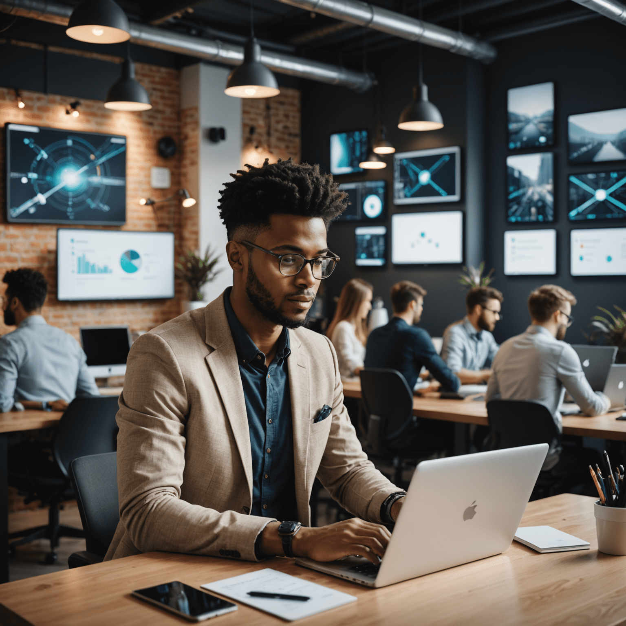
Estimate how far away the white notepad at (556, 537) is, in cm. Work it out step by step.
Edge pixels: (513, 539), (589, 544)
True size across the view: about 17.2 cm
Apparent size = sqrt((589 - 513)^2 + (544 - 539)^2) = 76 px
Focal length: about 720 px
Depth = focal length * true size / apparent size = 720 * 17.2 / 76 = 162.9 cm
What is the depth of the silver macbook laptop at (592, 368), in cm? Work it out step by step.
Edge pixels: (594, 345), (594, 391)
True size across the view: about 27.2 cm
Apparent size = 391 - 345 = 46 px
Depth = focal length * true size / apparent size = 720 * 27.2 / 46 = 425.7 cm
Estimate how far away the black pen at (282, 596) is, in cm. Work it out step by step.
Edge pixels: (246, 593), (310, 598)
True size across the view: about 11.1 cm
Apparent size = sqrt((310 - 246)^2 + (598 - 593)^2) = 64 px
Depth = focal length * true size / apparent size = 720 * 11.1 / 64 = 124.9 cm
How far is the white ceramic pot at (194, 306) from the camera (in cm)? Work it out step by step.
Edge pixels: (182, 306), (207, 304)
True size across the view: about 24.1 cm
Apparent size = sqrt((207 - 182)^2 + (306 - 304)^2) = 25 px
Depth = focal length * true size / apparent size = 720 * 24.1 / 25 = 694.1 cm
